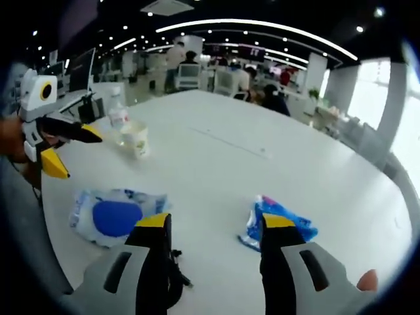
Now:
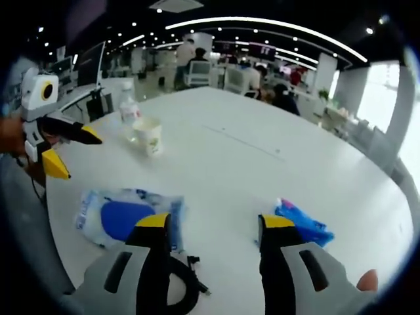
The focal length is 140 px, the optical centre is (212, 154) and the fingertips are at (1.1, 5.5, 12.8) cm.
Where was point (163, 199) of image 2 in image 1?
[148, 198]
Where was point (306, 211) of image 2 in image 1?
[290, 208]
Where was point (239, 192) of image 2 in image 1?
[223, 191]
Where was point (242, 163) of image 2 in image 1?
[227, 163]
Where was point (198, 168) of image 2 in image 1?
[183, 169]
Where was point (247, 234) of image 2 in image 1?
[230, 231]
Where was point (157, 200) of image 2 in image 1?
[143, 198]
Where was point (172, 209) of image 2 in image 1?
[157, 206]
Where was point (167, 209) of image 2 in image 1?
[152, 207]
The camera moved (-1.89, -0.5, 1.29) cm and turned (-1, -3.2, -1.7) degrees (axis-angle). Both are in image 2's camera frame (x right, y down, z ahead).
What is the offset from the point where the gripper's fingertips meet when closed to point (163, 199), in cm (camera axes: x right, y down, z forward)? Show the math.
Same point in image 1: (148, 198)
Lens distortion: too large to triangulate
Depth by eye: about 22.9 cm
Right of the camera: about -8.8 cm
Down from the camera: about 8.1 cm
Offset = (right, down, depth) - fingertips = (-8.8, 8.1, 22.9) - (1.1, 5.5, 12.8) = (-9.9, 2.6, 10.1) cm
Would the fingertips close on that exact spot? no
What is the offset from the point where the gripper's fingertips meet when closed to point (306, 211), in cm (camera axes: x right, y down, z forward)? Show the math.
Same point in image 1: (290, 208)
Lens distortion: too large to triangulate
Depth by eye: about 23.4 cm
Right of the camera: about 20.3 cm
Down from the camera: about 12.3 cm
Offset = (right, down, depth) - fingertips = (20.3, 12.3, 23.4) - (1.1, 5.5, 12.8) = (19.2, 6.8, 10.6) cm
Would the fingertips close on that exact spot? no
